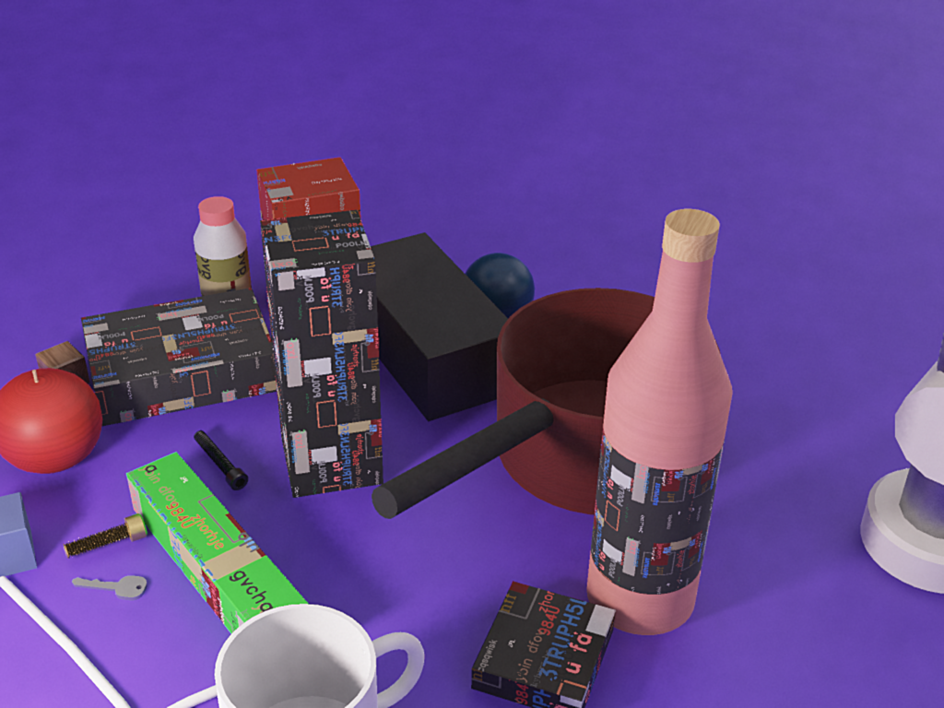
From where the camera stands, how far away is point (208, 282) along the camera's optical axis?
112.2 cm

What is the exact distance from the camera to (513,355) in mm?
1002

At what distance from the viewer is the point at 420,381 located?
101.3cm

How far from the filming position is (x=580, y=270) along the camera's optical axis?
1214 millimetres

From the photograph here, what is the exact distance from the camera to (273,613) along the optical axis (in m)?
0.745

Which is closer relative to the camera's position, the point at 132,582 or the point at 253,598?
the point at 253,598

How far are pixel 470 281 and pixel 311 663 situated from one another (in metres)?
0.405

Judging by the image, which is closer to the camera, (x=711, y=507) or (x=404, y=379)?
(x=711, y=507)

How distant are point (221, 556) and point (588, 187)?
662 millimetres

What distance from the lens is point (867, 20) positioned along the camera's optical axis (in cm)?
174.6

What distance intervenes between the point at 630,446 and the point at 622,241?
0.532 metres

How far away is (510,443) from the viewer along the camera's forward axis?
2.820 feet

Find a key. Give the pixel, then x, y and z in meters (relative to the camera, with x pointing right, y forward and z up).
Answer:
(120,587), at (-0.245, 0.869, -0.163)

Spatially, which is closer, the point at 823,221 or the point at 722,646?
the point at 722,646

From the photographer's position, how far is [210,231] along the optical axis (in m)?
1.096

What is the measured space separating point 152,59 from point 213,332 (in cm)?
68.5

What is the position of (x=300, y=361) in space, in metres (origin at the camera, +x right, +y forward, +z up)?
(-0.121, 0.876, -0.005)

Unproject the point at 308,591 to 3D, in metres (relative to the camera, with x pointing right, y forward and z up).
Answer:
(-0.115, 0.874, -0.166)
